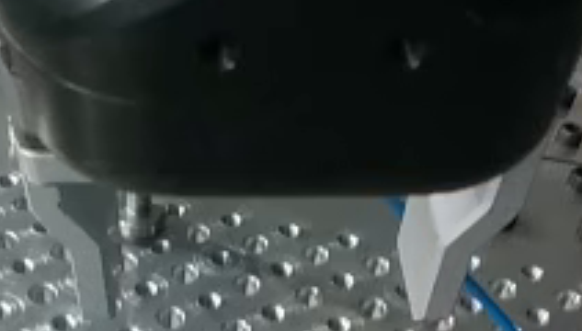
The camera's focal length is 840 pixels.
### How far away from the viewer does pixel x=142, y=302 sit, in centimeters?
24.9 centimeters.

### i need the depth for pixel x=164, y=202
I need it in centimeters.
28.8 centimeters.

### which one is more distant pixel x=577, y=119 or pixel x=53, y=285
Pixel x=577, y=119.

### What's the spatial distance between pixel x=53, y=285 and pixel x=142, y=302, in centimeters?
2.8 centimeters.

